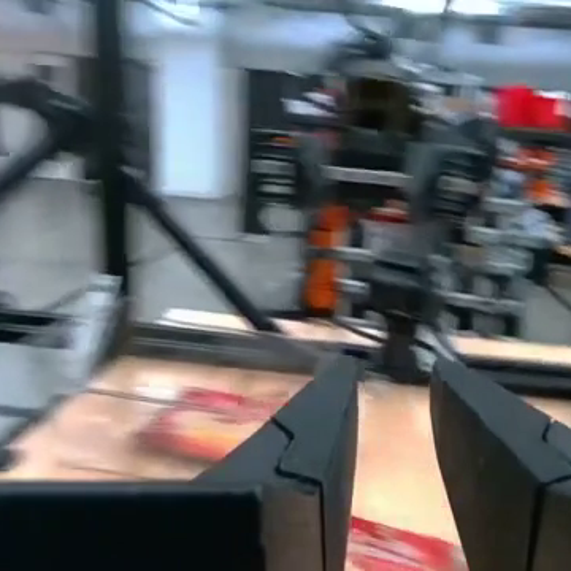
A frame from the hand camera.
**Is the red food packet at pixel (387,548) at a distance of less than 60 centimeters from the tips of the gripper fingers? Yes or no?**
yes

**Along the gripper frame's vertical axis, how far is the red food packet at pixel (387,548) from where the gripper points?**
24.3 centimeters down

